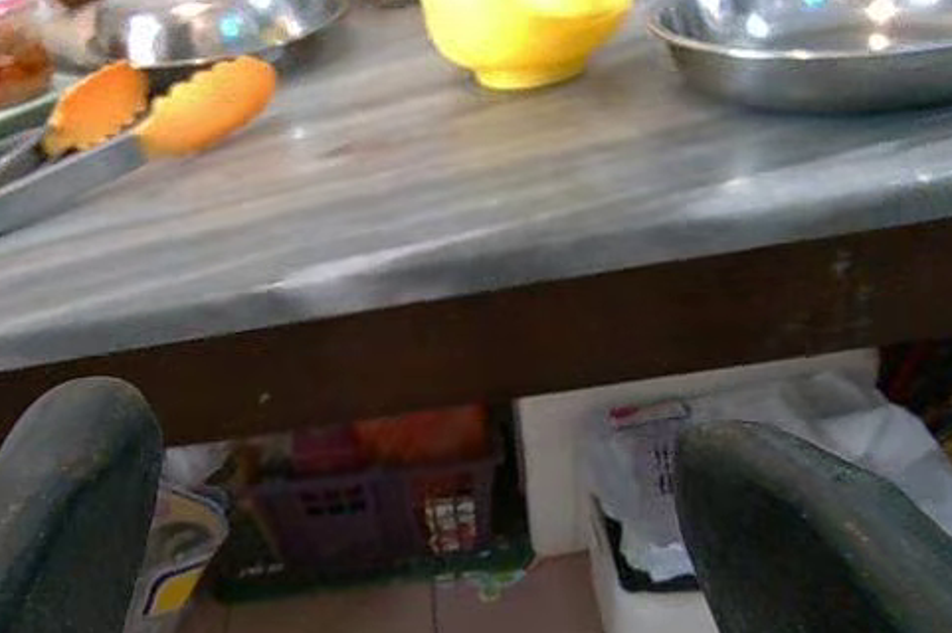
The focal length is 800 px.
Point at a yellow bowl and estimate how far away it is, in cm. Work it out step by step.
Location: (527, 2)
Opposite edges: (425, 22), (633, 1)
Size in the image = √((633 − 425)² + (22 − 1)²) = 209 px
Actual size ≈ 9.5 cm
Depth = focal length × actual size ÷ size in the image = 800 × 9.5 ÷ 209 = 36.4 cm
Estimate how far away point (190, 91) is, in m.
0.39
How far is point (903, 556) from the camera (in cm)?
6.6
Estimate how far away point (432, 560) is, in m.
1.05
